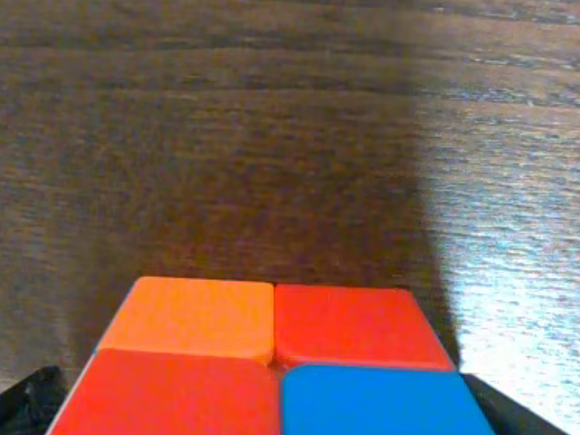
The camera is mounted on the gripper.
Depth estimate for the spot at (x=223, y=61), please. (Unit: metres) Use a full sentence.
The estimated depth of the spot at (x=223, y=61) from the camera is 0.08 metres.

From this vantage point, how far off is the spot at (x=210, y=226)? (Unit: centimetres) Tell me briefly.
The spot at (x=210, y=226) is at a depth of 9 centimetres.

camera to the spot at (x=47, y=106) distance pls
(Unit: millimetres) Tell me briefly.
The depth of the spot at (x=47, y=106) is 81 millimetres.

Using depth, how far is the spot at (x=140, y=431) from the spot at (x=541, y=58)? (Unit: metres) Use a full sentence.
From the spot at (x=140, y=431) to the spot at (x=541, y=58) it is 0.08 metres.

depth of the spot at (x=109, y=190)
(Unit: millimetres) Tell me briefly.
The depth of the spot at (x=109, y=190) is 86 millimetres.

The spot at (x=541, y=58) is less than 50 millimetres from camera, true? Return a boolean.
False

